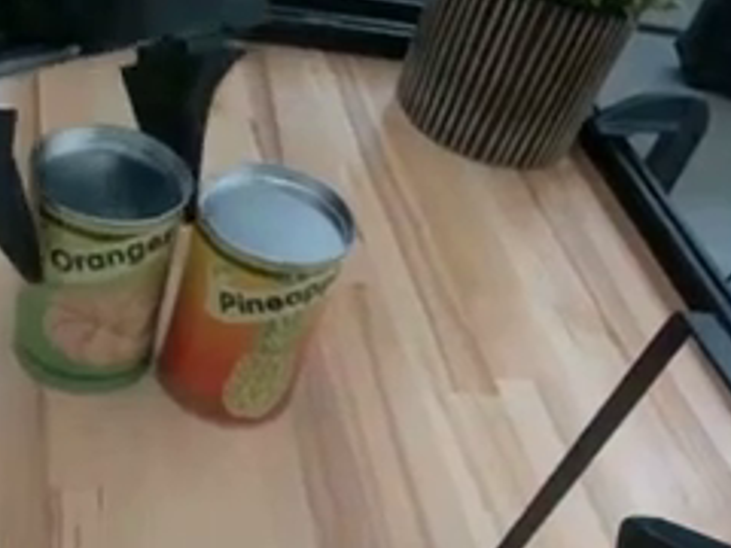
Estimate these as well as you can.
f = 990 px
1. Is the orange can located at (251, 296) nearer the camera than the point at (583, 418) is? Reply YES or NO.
YES
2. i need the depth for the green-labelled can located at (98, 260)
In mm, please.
about 401 millimetres
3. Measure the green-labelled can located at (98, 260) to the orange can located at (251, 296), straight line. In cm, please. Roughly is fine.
about 6 centimetres
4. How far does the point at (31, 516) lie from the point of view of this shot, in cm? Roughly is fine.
about 38 centimetres
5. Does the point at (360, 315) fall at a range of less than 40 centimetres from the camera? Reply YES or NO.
NO
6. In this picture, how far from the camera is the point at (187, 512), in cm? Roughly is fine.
about 40 centimetres
